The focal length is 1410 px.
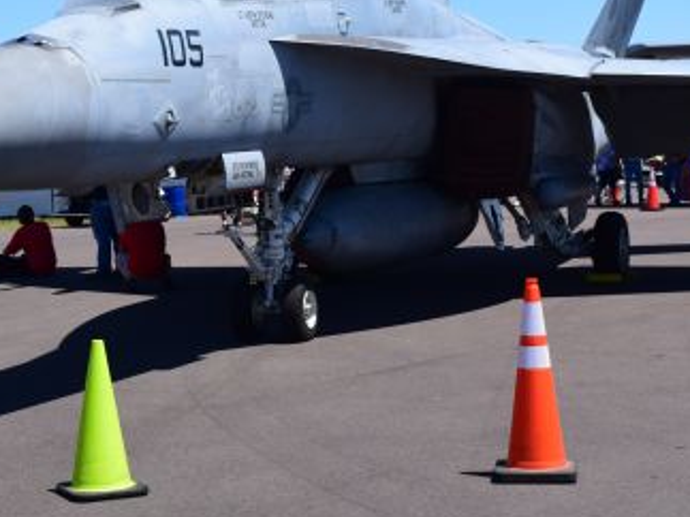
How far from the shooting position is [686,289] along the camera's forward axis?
13.2 meters

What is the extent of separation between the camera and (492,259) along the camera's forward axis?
17.1 metres

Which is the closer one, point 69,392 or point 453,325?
point 69,392

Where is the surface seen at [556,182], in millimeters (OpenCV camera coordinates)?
(1957, -702, 13080)

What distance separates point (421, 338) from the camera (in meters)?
10.4

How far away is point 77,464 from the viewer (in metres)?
5.97

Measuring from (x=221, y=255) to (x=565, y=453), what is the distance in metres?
13.7

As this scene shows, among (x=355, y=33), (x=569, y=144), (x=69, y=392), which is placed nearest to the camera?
(x=69, y=392)

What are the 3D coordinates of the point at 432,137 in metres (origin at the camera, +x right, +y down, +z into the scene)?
(0.74, -1.01, 11.85)

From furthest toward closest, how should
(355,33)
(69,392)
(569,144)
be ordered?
(569,144) > (355,33) > (69,392)

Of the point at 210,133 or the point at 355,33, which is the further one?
the point at 355,33

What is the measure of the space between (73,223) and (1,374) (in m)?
20.2

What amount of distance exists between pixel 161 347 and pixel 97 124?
3.05m

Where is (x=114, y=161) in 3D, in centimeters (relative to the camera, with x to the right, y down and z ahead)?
(-129, -54, 790)

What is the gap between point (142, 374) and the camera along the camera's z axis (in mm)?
9068

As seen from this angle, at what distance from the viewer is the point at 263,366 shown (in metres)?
9.24

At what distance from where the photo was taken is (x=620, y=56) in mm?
16578

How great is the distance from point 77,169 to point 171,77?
1054 mm

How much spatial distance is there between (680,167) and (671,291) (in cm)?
1903

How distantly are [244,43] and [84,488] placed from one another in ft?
13.2

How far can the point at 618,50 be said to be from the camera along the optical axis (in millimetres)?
16342

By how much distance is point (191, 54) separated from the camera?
8.59 meters

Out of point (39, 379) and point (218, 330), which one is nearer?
point (39, 379)
